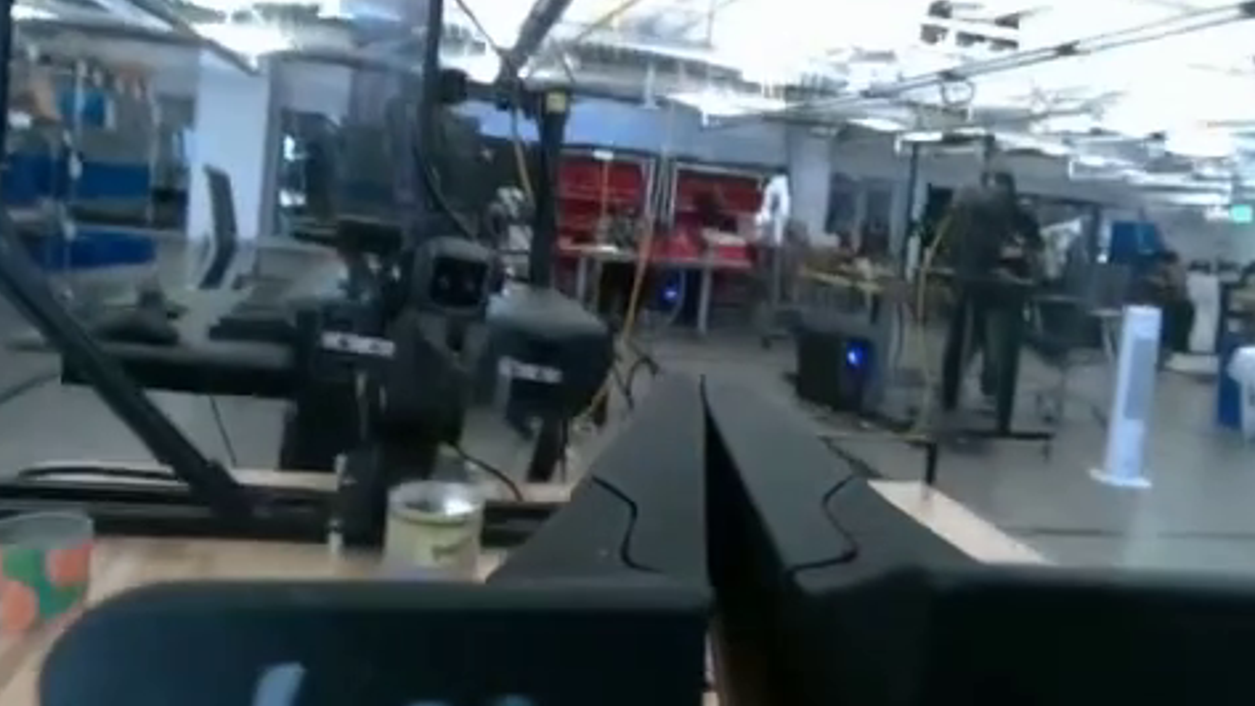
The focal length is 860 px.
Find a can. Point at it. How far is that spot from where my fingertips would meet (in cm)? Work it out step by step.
Where the fingertips would meet: pixel (687, 410), depth ≈ 10.9 cm
Can: pixel (436, 508), depth ≈ 59.8 cm
Ahead = object depth - fingertip depth = 59.8 - 10.9 = 48.9 cm
Right of the fingertips ≈ -12.7 cm
Down from the fingertips ≈ 15.2 cm
Straight-line distance = sqrt(ahead^2 + right^2 + down^2) = sqrt(48.9^2 + (-12.7)^2 + 15.2^2) = 52.8 cm
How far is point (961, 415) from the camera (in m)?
4.464
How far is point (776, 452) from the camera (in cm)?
8.0
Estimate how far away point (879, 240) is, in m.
4.787
